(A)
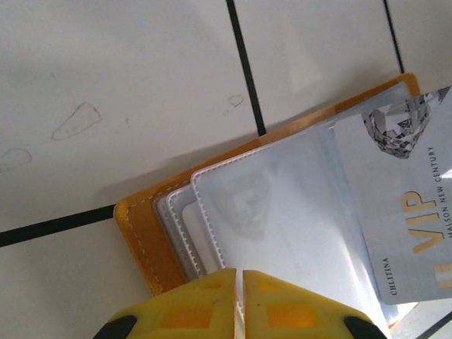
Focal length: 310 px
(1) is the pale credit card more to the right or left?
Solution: right
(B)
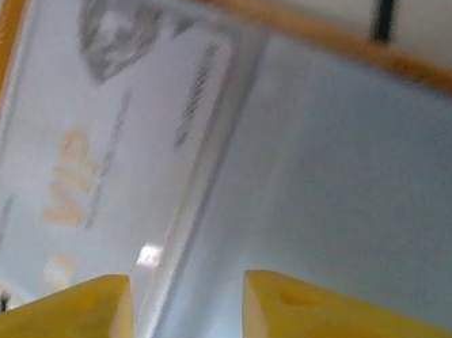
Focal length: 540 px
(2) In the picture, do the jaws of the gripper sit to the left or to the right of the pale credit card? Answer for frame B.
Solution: right
